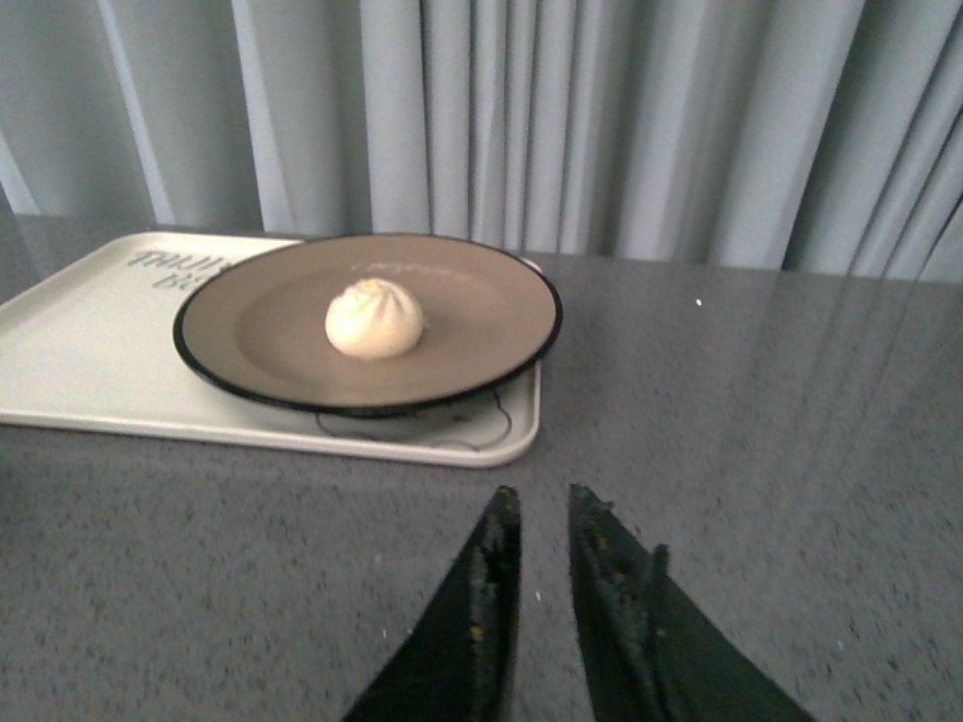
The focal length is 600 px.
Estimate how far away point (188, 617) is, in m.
0.239
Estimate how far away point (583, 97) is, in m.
0.492
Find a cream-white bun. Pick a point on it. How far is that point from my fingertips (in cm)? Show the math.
Where the fingertips would meet: at (529, 502), depth ≈ 10.0 cm
Cream-white bun: at (376, 319), depth ≈ 35.1 cm
Forward = object depth − fingertip depth = 35.1 − 10.0 = 25.1 cm
Right of the fingertips ≈ -6.9 cm
Down from the fingertips ≈ -5.1 cm
Distance = √(forward² + right² + down²) = √(25.1² + (-6.9)² + (-5.1)²) = 26.5 cm
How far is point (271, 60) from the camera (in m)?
0.494
